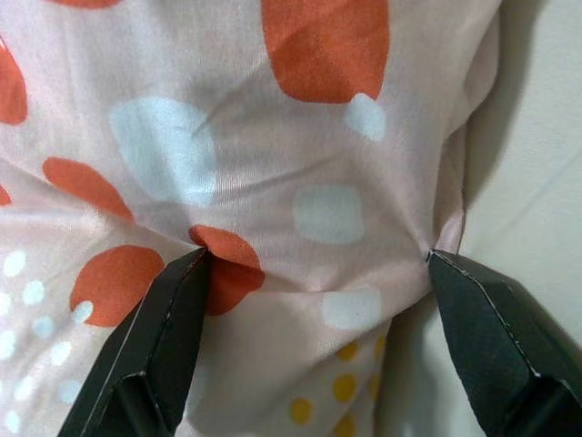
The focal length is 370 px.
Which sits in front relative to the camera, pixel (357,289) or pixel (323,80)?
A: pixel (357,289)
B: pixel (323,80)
B
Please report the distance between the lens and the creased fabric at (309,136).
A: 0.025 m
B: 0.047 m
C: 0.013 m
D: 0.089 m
D
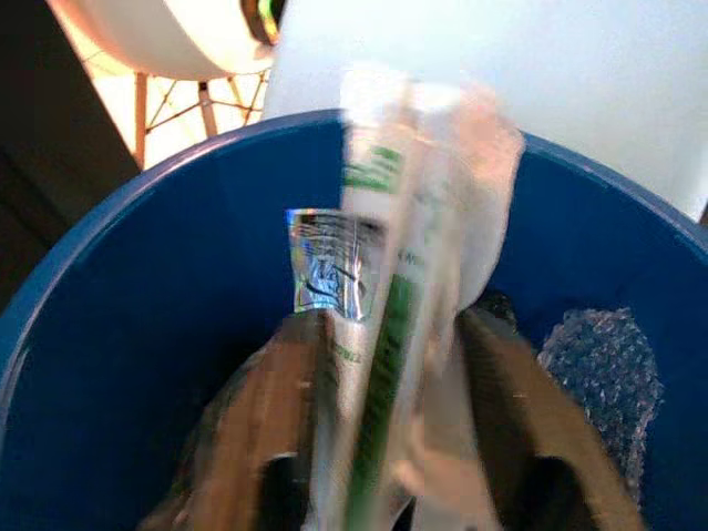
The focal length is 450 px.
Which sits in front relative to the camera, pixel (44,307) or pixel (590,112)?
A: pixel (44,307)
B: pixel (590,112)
A
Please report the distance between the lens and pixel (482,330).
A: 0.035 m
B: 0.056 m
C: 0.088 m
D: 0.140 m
C
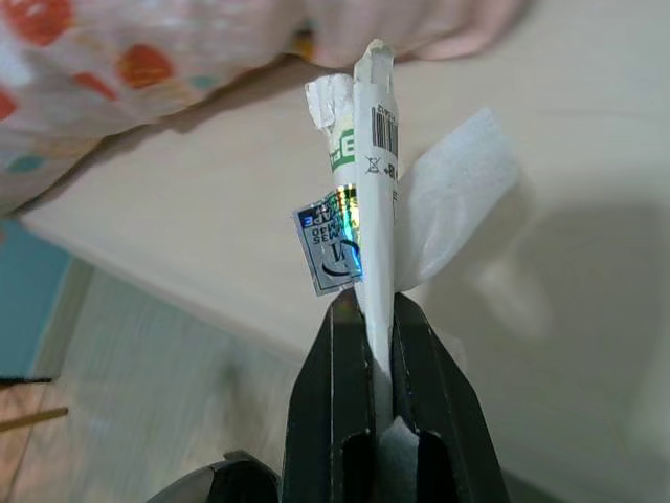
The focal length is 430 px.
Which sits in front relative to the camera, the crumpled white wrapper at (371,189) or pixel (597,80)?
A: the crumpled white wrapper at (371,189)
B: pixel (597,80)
A
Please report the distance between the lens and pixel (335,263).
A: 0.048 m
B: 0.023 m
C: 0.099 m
C
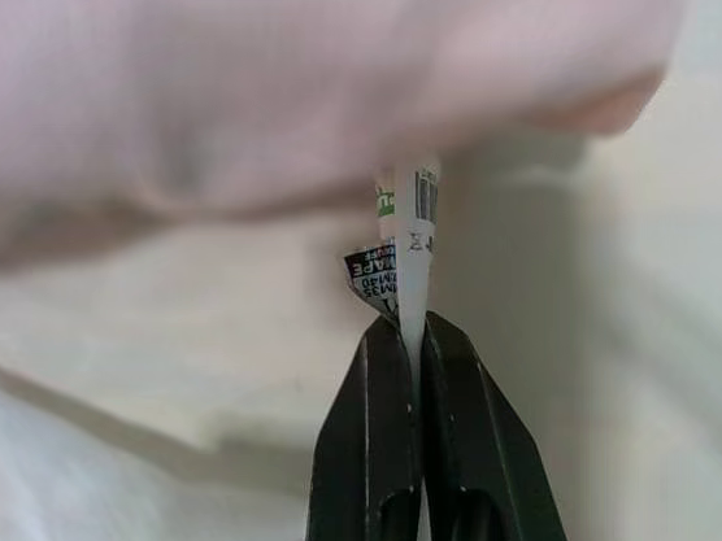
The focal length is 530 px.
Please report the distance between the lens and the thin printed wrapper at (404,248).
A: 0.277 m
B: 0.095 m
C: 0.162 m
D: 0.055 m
B
